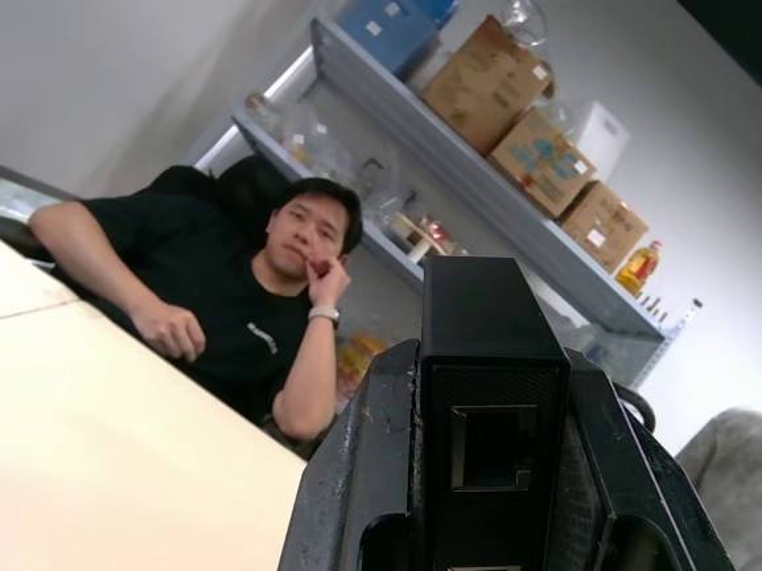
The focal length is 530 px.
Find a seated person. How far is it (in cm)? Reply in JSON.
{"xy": [252, 303], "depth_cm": 109.3}
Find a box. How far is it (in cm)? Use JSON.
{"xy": [493, 331], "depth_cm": 8.0}
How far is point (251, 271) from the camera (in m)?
1.118
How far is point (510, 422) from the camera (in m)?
0.074
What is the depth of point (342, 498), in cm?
6.3
